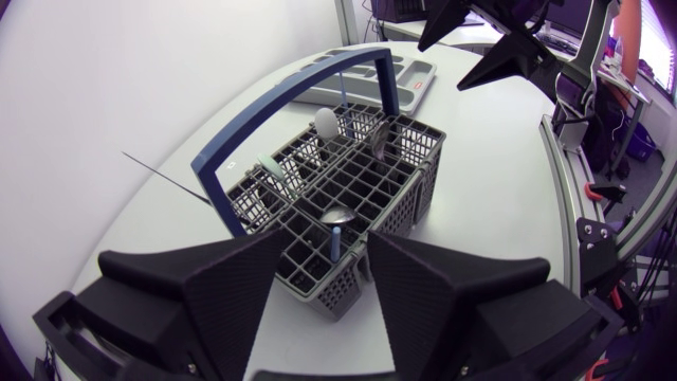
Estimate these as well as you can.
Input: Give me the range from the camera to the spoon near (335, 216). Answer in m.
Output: 0.172 m
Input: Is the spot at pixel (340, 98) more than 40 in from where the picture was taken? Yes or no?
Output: No
